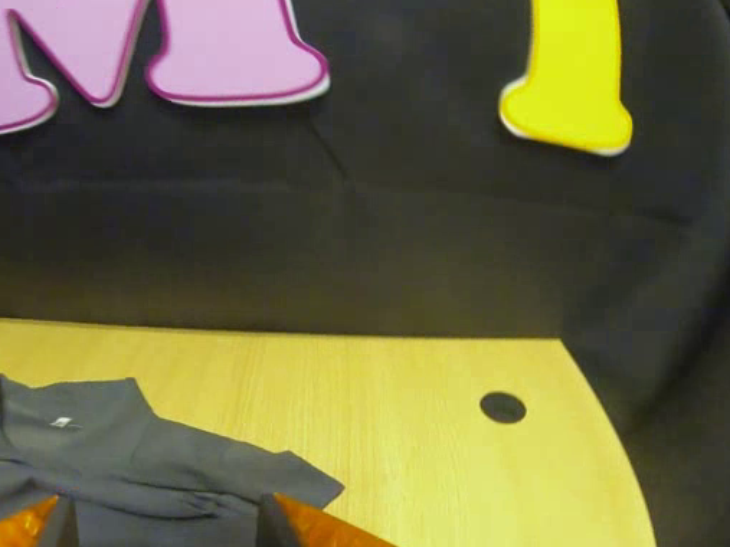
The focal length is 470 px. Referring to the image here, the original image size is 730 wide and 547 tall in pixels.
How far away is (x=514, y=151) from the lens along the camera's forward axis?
0.403m

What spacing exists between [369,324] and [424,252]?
125mm

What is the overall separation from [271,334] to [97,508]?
310 millimetres

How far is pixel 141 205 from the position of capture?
0.400 meters

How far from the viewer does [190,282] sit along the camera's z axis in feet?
1.560

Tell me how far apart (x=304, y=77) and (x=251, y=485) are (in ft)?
1.204

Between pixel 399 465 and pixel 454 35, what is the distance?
15.73 inches

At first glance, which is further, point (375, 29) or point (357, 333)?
point (357, 333)

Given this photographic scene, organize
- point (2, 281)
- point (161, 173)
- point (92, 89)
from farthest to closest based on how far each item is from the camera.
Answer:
point (2, 281)
point (161, 173)
point (92, 89)

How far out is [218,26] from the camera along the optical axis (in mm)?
307

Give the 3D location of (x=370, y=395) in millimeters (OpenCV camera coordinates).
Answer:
(12, 136, 458)

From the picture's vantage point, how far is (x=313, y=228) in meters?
0.438

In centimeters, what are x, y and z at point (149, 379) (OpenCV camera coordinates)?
(-22.7, 13.1, 44.4)

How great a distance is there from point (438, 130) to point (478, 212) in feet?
0.322

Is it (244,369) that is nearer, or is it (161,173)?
(161,173)

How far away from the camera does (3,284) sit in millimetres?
450

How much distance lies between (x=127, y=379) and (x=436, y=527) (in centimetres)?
35.4

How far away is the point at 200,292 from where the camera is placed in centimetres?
48.6

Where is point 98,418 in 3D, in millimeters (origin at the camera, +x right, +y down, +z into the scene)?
(-251, 164, 375)

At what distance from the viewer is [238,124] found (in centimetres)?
36.3

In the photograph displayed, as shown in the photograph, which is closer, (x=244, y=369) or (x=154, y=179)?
(x=154, y=179)

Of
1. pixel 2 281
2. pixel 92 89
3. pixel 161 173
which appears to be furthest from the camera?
pixel 2 281

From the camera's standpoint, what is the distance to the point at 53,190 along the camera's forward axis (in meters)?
0.374
